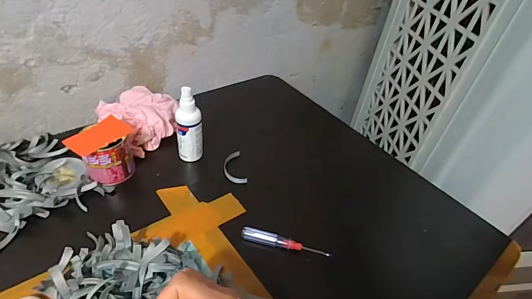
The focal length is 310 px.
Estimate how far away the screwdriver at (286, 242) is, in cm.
42.1
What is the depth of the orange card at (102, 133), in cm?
44.7
